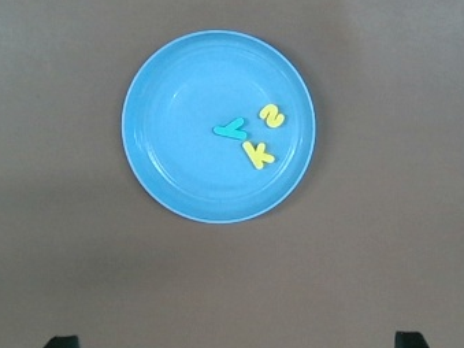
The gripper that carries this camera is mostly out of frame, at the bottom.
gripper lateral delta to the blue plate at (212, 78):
left: 5.4 cm
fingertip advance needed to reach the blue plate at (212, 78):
40.1 cm
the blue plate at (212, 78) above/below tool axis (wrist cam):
up: 9.5 cm
